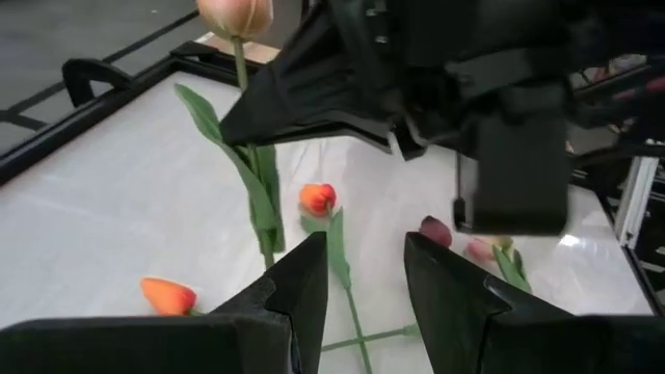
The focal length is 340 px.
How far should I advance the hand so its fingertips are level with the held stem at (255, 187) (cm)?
4.9 cm
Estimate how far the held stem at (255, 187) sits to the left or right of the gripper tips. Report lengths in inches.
1.9 in to the left
